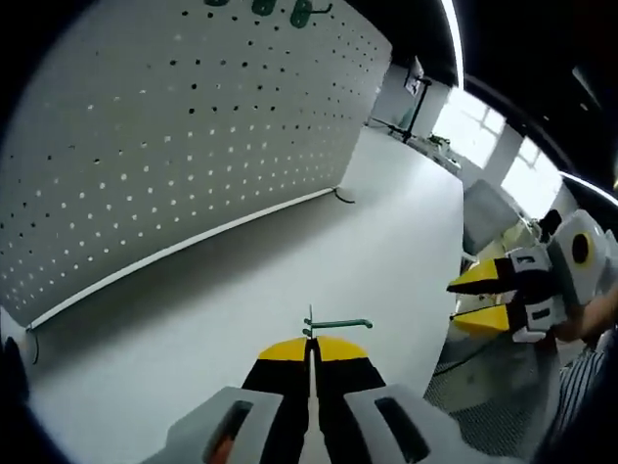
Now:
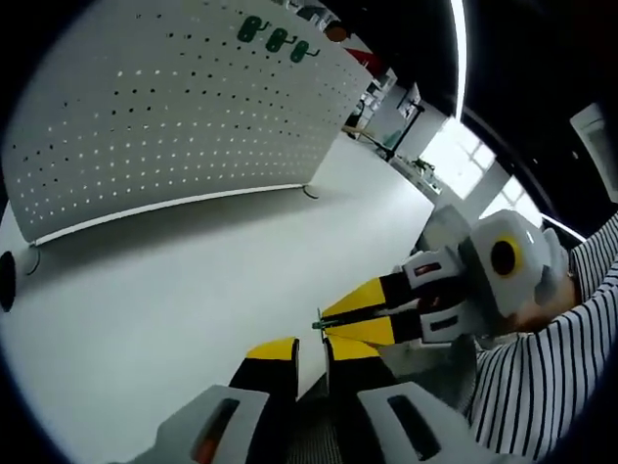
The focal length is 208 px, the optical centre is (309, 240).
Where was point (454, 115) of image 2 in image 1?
[456, 85]
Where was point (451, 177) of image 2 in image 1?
[467, 148]
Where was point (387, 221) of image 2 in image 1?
[431, 213]
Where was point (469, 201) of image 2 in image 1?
[489, 169]
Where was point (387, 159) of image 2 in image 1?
[404, 140]
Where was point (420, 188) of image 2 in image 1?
[442, 165]
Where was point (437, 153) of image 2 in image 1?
[448, 125]
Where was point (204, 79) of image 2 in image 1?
[168, 70]
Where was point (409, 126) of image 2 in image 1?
[420, 103]
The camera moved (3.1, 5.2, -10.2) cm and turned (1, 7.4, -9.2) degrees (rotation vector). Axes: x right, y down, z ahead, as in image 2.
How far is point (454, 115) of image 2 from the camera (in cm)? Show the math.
Match in image 1: (456, 85)
Lens distortion: too large to triangulate
Depth by eye ≈ 349.9 cm
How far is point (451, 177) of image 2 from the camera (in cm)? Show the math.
Match in image 1: (467, 148)
Lens distortion: too large to triangulate
Depth by eye ≈ 411.6 cm
